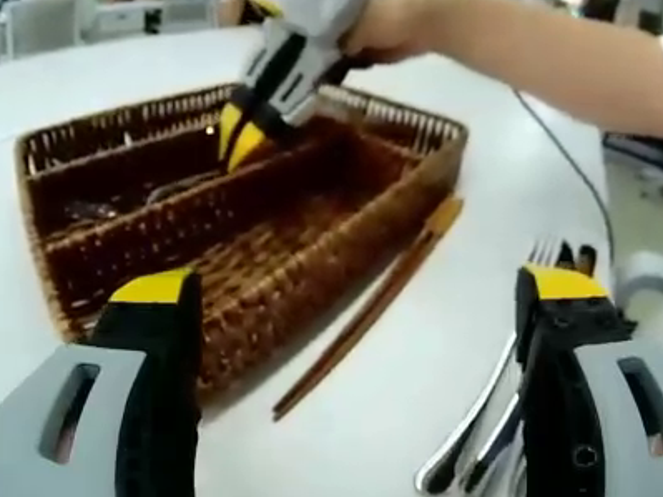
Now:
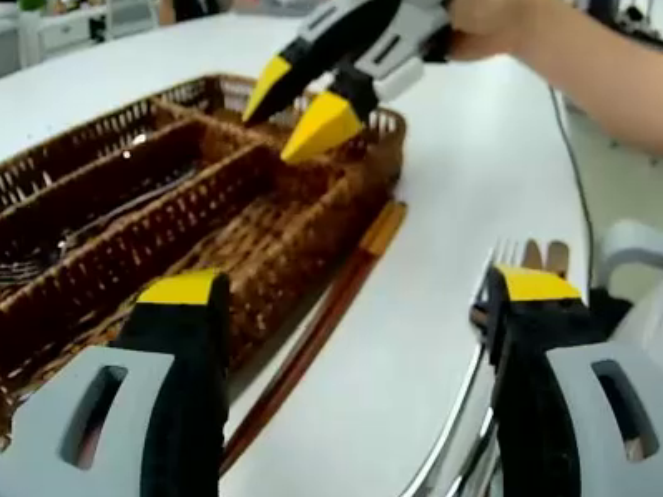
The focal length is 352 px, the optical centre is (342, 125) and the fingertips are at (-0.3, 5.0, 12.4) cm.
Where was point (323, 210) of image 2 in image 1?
[388, 197]
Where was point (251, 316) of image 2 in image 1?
[313, 285]
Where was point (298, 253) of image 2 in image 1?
[363, 232]
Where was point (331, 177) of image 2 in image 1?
[406, 165]
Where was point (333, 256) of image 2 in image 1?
[397, 235]
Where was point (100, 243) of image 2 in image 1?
[183, 199]
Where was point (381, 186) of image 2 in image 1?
[441, 183]
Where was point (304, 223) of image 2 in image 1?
[369, 207]
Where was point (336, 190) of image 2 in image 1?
[405, 180]
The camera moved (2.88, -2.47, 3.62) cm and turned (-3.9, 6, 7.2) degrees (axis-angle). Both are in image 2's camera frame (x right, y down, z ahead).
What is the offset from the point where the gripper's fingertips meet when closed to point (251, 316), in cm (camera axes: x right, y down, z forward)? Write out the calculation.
In image 1: (313, 285)
Lens distortion: too large to triangulate
Depth ≈ 14.0 cm
Right of the camera ≈ -4.1 cm
Down from the camera ≈ 8.7 cm
From the fingertips = (right, down, depth) − fingertips = (-4.1, 8.7, 14.0) − (-0.3, 5.0, 12.4) = (-3.8, 3.7, 1.6) cm
Between the fingers? no
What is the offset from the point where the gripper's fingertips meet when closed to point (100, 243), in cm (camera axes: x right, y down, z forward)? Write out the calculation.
In image 1: (183, 199)
Lens distortion: too large to triangulate
Depth ≈ 14.8 cm
Right of the camera ≈ -13.0 cm
Down from the camera ≈ 6.3 cm
From the fingertips = (right, down, depth) − fingertips = (-13.0, 6.3, 14.8) − (-0.3, 5.0, 12.4) = (-12.7, 1.3, 2.4) cm
Between the fingers? no
